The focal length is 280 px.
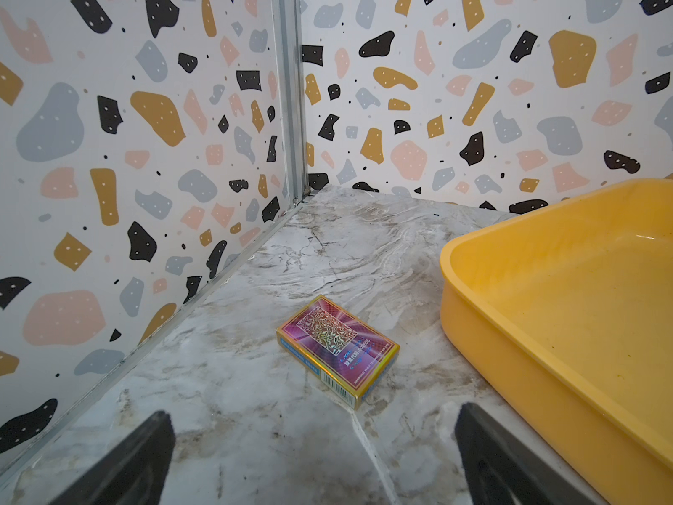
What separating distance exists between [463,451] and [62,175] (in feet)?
1.040

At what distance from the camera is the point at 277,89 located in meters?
0.467

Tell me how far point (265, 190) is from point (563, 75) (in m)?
0.426

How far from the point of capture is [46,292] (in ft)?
0.707

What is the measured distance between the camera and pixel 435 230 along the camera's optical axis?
41.5 centimetres

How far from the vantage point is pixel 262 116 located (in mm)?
443

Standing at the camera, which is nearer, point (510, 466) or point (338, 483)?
point (510, 466)

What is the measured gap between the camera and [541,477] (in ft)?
0.218

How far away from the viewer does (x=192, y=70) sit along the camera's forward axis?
1.026 feet

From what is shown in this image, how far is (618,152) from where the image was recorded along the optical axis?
0.398 m

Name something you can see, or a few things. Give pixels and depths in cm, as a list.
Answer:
- purple patterned card box (336, 350): 23.0 cm
- marbled tabletop (305, 245): 39.0 cm

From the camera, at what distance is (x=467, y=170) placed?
465mm

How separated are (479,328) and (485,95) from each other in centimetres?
33.8

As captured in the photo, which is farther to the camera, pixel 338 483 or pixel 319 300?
pixel 319 300

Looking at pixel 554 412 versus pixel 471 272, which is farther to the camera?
pixel 471 272

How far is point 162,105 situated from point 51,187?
5.17 inches

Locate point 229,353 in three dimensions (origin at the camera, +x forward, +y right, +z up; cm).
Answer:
(24.8, -10.0, -8.7)

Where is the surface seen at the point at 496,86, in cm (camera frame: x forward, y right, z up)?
(40.6, 20.8, 20.5)
